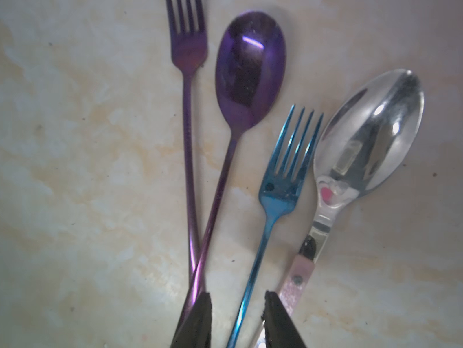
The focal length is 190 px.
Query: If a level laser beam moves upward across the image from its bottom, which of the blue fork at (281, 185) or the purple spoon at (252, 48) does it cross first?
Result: the blue fork
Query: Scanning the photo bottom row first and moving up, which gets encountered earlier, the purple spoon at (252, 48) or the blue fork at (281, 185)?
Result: the blue fork
